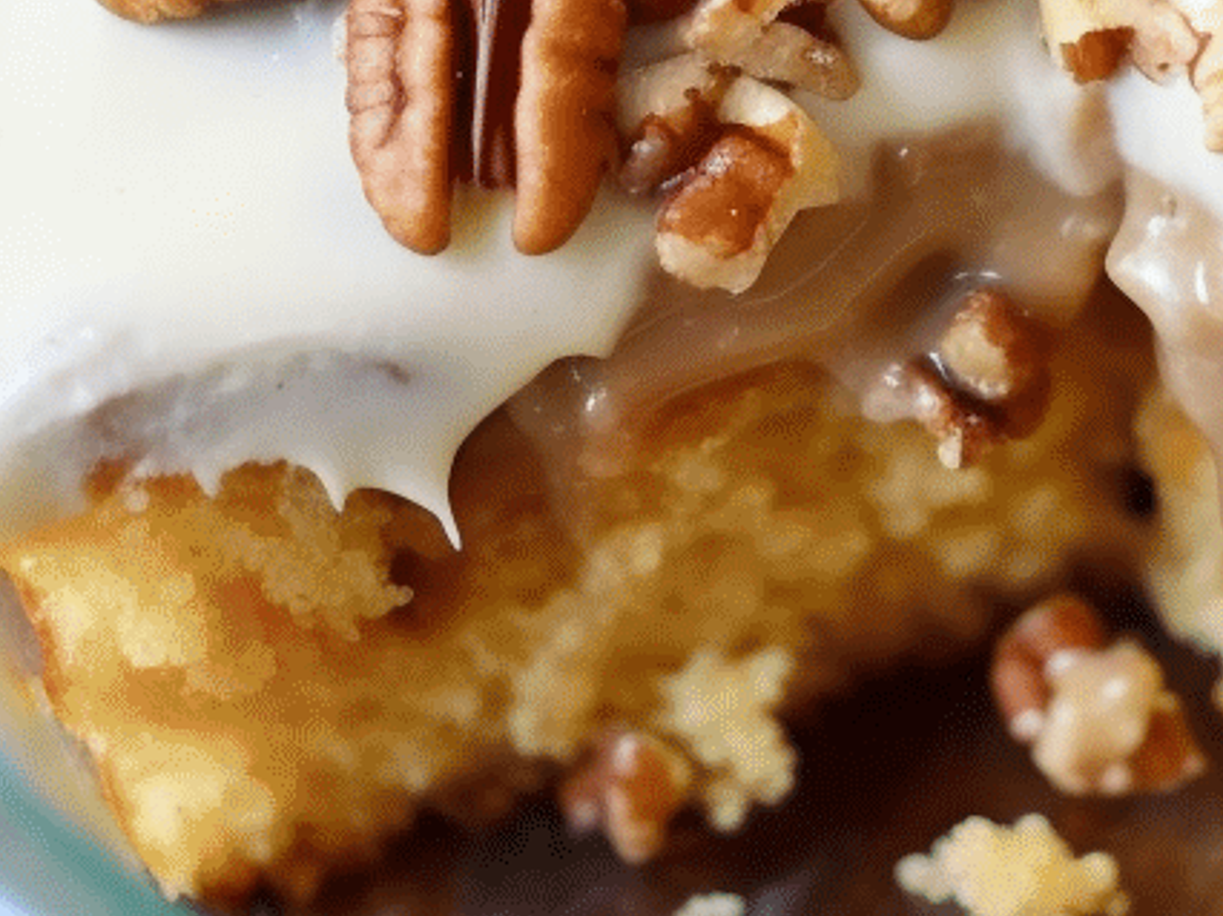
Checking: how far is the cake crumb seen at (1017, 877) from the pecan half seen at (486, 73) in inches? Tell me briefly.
Roughly 3.1 inches.
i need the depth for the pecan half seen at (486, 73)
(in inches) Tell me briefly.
Roughly 13.8 inches.
